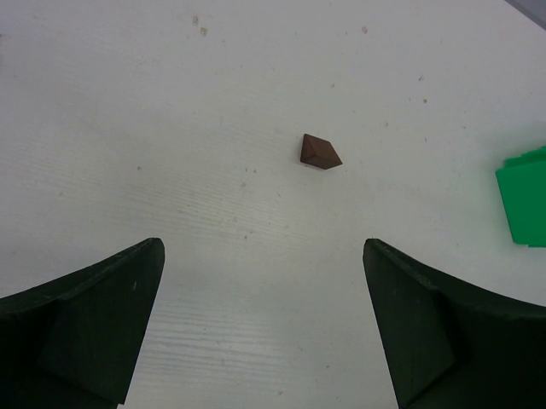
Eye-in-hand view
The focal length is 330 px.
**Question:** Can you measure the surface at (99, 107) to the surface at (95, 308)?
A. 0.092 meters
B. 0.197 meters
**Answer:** B

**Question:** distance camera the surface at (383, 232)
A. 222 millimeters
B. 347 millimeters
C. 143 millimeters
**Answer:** B

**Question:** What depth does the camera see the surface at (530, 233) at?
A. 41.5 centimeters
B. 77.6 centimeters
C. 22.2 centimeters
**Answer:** A

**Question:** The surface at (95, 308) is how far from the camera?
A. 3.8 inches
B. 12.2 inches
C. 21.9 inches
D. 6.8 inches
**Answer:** A

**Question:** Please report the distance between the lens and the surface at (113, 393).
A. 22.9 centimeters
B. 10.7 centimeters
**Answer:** B

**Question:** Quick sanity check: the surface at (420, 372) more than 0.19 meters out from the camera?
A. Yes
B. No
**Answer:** B

